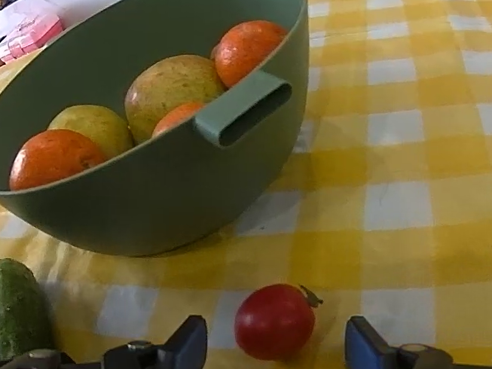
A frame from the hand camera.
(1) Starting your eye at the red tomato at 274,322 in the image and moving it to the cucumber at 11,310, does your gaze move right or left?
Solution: left
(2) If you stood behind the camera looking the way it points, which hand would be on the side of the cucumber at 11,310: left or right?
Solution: left
